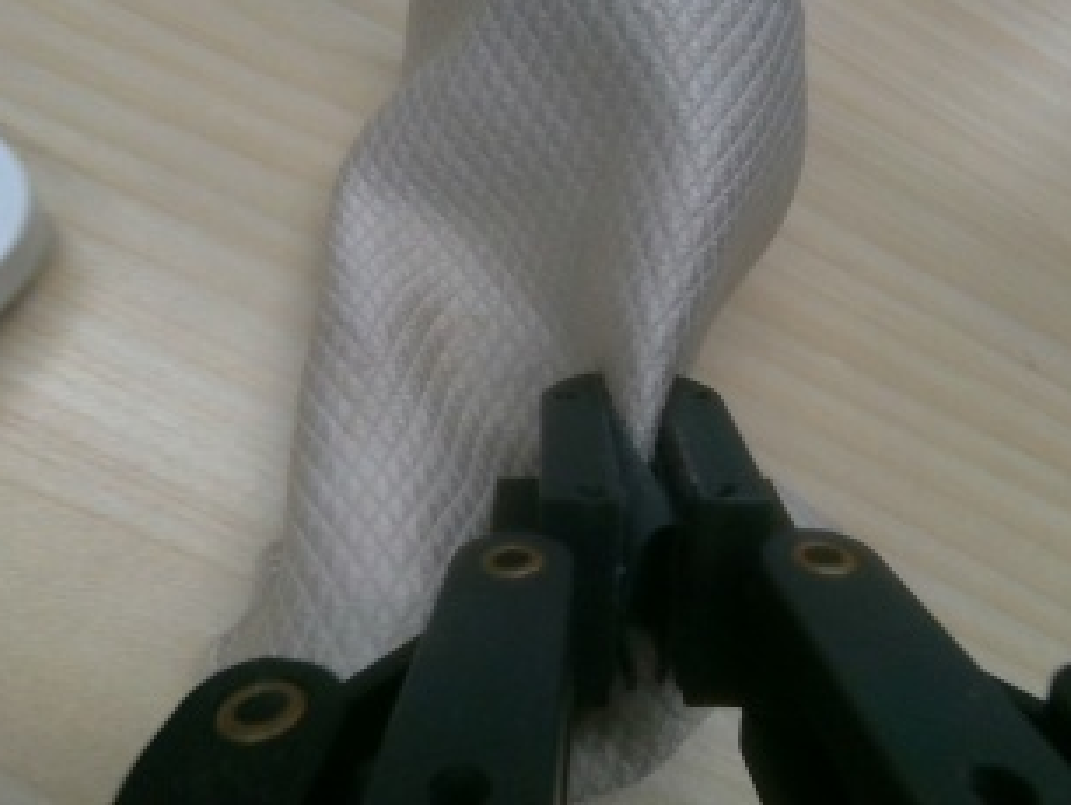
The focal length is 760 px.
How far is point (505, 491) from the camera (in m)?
0.085
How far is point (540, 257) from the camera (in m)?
0.102
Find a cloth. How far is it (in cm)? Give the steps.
Position in the image: (568, 176)
Edges: (331, 271), (687, 363)
Span in pixels = sqrt((687 - 331)**2 + (363 - 271)**2) = 368 px
Actual span ~ 5.0 cm
Distance from the camera = focal length * actual span / span in pixels = 760 * 5.0 / 368 = 10.3 cm
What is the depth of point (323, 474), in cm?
9.2
